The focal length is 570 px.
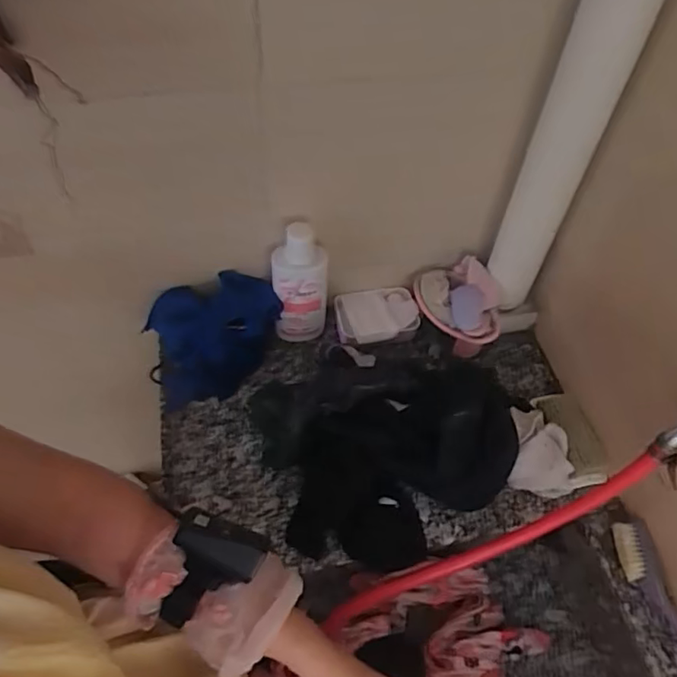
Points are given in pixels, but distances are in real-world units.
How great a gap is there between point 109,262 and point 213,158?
21.0 centimetres

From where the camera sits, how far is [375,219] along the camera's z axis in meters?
0.838

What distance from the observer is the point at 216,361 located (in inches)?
31.96

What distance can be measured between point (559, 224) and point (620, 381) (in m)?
0.274

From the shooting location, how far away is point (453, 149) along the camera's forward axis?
0.749m

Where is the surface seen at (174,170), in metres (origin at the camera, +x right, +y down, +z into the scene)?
(-0.193, -0.198, 0.669)

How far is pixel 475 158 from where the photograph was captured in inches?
30.02

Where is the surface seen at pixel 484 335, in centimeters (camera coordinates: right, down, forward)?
(21.7, -0.4, 84.3)

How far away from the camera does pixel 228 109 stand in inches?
24.60

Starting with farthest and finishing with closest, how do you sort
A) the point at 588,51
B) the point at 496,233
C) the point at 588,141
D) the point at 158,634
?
the point at 496,233, the point at 588,141, the point at 588,51, the point at 158,634

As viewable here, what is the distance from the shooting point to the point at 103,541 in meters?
0.434

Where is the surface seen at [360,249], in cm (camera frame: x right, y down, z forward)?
(3.4, -13.6, 87.0)

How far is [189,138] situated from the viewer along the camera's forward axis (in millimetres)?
644

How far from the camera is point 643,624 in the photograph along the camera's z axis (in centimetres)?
68.0

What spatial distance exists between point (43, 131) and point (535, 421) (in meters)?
0.671

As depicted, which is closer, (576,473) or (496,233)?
(576,473)

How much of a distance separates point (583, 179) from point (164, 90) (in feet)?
1.786

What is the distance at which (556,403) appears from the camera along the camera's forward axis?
0.831m

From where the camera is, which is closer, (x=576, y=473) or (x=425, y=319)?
(x=576, y=473)

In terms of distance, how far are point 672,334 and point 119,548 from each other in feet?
2.560

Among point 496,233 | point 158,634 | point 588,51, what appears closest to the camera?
point 158,634

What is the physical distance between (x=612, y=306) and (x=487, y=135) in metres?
0.328

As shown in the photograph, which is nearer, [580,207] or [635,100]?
[635,100]
